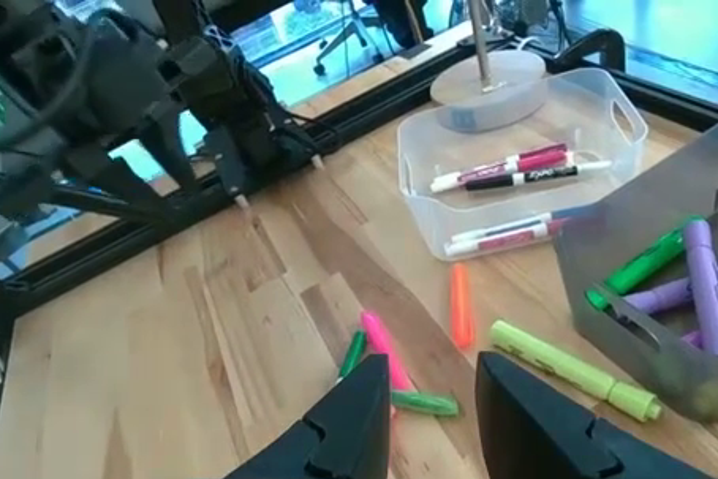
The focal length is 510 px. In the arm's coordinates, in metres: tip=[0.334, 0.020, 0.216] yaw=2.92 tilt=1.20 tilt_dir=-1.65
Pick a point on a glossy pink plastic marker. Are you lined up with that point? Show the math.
Glossy pink plastic marker: pixel (377, 334)
Where the gripper would land if lowered vertically: below the picture
Offset right in the picture: about -0.098 m
Offset up in the picture: about 0.214 m
Picture right, in the arm's axes = (cos(yaw), sin(yaw)) = (cos(2.92), sin(2.92)) = (-0.976, 0.220)
Picture up, in the arm's axes = (-sin(yaw), cos(yaw)) = (-0.220, -0.976)
Move = offset right * picture right + offset up * picture up = -0.098 * (-0.976, 0.220) + 0.214 * (-0.220, -0.976) = (0.049, -0.230) m
Target = tip + move = (0.334, 0.020) + (0.049, -0.230) = (0.383, -0.210) m
Length of the move = sqrt(0.049^2 + (-0.230)^2) = 0.235 m
Lined up (within 0.02 m)? 0.235 >= 0.02, so no
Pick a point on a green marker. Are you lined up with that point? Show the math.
Green marker: pixel (634, 400)
Where the gripper would land if lowered vertically: below the picture
Offset right in the picture: about 0.072 m
Offset up in the picture: about 0.114 m
Picture right, in the arm's axes = (cos(yaw), sin(yaw)) = (cos(2.92), sin(2.92)) = (-0.976, 0.220)
Picture up, in the arm's axes = (-sin(yaw), cos(yaw)) = (-0.220, -0.976)
Move = offset right * picture right + offset up * picture up = 0.072 * (-0.976, 0.220) + 0.114 * (-0.220, -0.976) = (-0.095, -0.095) m
Target = tip + move = (0.334, 0.020) + (-0.095, -0.095) = (0.239, -0.075) m
Length of the move = sqrt((-0.095)^2 + (-0.095)^2) = 0.134 m
Lined up (within 0.02 m)? 0.134 >= 0.02, so no
